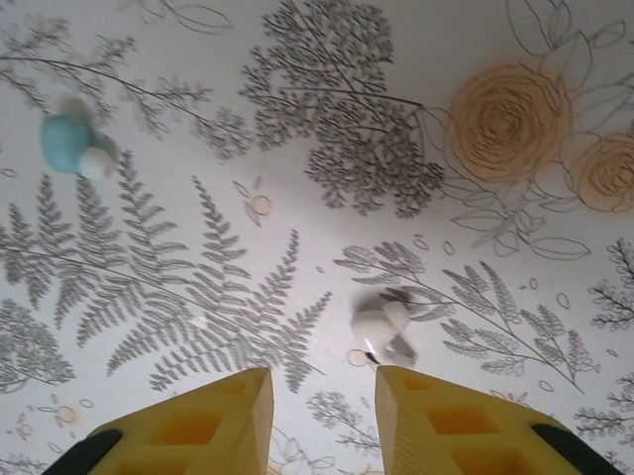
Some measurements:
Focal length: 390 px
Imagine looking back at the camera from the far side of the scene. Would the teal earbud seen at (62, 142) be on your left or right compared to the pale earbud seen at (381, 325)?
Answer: right
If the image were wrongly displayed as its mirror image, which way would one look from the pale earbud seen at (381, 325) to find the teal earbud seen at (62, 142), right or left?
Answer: right
